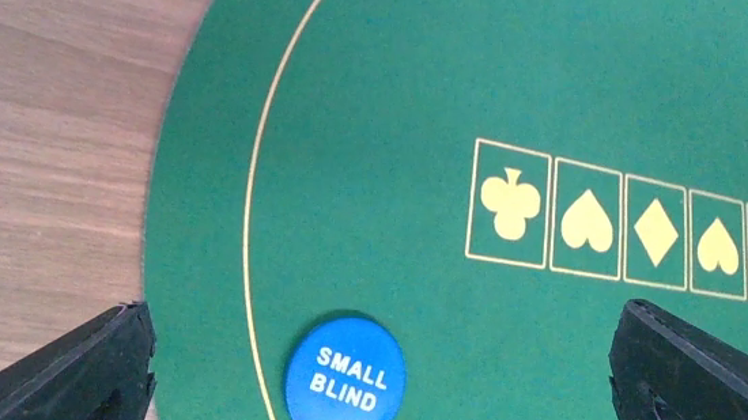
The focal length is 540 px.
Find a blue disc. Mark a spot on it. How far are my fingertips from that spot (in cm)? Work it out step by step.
Where the fingertips would meet: at (380, 338), depth ≈ 9.5 cm
Blue disc: at (346, 371), depth ≈ 20.6 cm
Forward = object depth - fingertip depth = 20.6 - 9.5 = 11.1 cm
Right of the fingertips ≈ -1.2 cm
Down from the fingertips ≈ 5.3 cm
Distance = √(forward² + right² + down²) = √(11.1² + (-1.2)² + 5.3²) = 12.4 cm
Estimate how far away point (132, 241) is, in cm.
19.4
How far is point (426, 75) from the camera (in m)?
0.248
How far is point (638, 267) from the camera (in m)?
0.271
